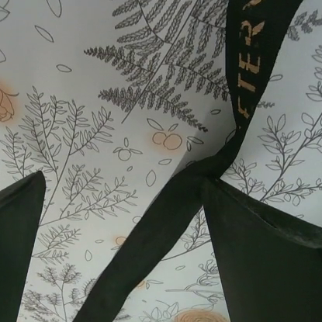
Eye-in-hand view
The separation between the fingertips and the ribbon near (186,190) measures 0.033 m.
